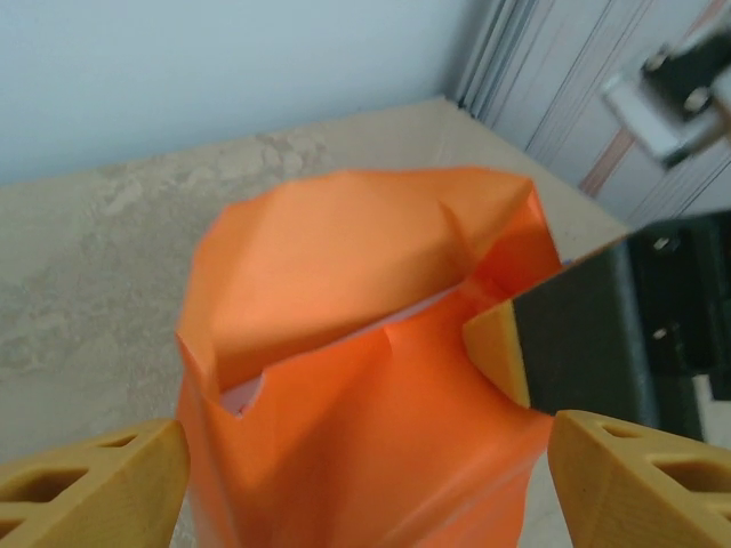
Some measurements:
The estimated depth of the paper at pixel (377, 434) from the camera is 13.5 centimetres.
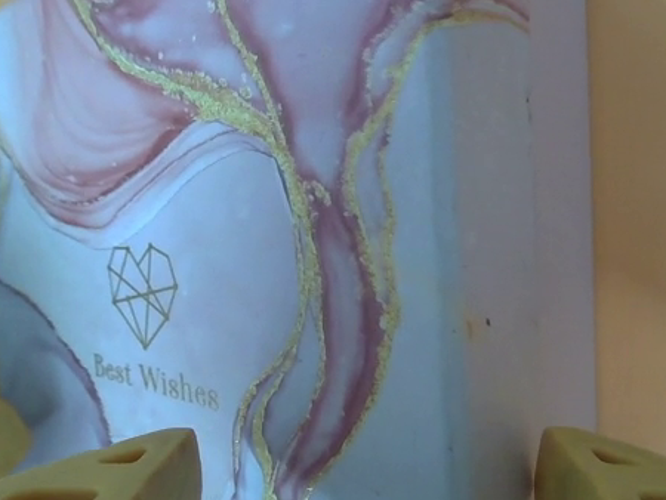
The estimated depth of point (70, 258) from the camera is 13.8 centimetres.
